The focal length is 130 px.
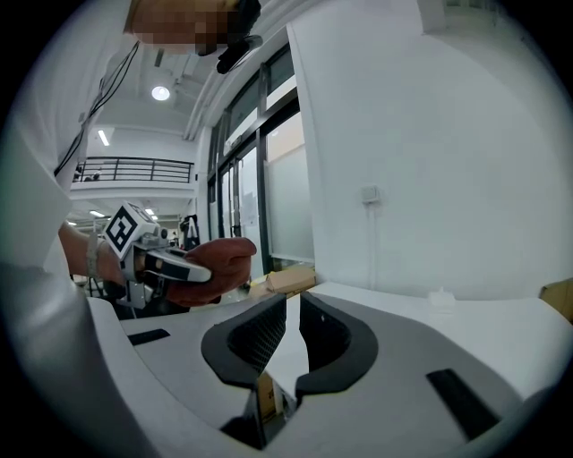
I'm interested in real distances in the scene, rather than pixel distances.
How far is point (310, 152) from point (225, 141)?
2.997 metres

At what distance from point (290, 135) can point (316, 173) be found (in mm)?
961

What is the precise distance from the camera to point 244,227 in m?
2.094

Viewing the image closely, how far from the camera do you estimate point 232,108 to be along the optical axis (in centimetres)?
279.6

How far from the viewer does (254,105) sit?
1.962m

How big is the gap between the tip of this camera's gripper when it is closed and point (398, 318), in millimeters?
517

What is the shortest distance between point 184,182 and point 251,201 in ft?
11.697

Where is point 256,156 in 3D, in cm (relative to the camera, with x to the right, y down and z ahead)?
(-47.6, -100.1, 174.7)

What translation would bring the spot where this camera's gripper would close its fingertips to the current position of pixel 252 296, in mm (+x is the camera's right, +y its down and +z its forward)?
(-245, 405, 709)

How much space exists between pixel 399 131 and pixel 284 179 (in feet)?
3.942

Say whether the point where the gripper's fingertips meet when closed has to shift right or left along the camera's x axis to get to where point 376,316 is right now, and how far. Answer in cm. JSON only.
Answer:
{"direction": "right", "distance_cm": 32.7}

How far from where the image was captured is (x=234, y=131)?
99.98 inches

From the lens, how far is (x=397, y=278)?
0.538m

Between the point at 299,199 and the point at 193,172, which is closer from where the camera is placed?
the point at 299,199

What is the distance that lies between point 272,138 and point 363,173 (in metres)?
1.515

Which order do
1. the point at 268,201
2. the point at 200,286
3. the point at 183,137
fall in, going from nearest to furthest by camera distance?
the point at 200,286, the point at 268,201, the point at 183,137

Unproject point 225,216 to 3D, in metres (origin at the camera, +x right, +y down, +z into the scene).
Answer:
(-1.395, -0.238, 2.726)

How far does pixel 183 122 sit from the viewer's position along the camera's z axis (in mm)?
2895

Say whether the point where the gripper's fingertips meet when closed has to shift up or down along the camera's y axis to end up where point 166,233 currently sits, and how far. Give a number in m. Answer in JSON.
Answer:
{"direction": "up", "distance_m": 0.040}

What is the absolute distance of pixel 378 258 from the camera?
611mm

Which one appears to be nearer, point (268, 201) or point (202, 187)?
point (268, 201)

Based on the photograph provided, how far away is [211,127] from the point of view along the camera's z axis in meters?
3.428

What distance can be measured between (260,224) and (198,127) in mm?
4331

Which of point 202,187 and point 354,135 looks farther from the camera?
point 202,187

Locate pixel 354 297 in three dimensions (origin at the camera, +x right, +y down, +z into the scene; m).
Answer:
(0.309, 0.342, 0.579)

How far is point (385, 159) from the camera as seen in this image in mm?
557

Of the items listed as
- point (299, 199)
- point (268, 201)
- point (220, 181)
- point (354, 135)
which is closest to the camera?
point (354, 135)
